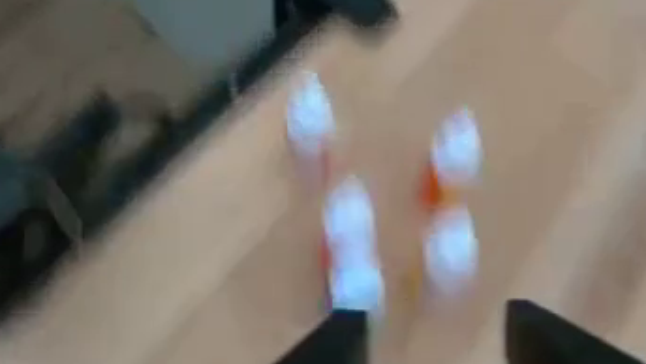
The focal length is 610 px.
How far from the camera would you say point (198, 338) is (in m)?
0.219

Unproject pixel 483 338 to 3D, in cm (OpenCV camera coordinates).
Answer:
(6.1, 6.0, 22.5)

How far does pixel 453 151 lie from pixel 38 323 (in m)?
0.158

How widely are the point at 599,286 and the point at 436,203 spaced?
7.5cm

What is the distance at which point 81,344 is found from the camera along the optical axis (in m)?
0.215

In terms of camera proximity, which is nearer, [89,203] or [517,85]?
[89,203]

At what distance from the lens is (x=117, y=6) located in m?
0.637

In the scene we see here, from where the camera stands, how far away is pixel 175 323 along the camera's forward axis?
0.725 feet

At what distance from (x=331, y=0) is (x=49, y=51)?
37.4 cm

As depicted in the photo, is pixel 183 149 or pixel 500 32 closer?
pixel 183 149

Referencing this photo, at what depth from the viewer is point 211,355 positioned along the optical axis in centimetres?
21.6

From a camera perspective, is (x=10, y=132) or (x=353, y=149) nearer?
(x=353, y=149)

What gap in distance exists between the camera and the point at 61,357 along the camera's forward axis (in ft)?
0.697

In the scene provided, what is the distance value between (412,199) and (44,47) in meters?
0.450

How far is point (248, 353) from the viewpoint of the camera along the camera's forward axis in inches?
8.54

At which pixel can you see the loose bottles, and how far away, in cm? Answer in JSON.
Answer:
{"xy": [350, 220], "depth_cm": 20.2}

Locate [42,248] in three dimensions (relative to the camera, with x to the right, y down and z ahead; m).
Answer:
(-0.092, 0.022, 0.209)

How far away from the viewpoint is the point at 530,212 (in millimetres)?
255
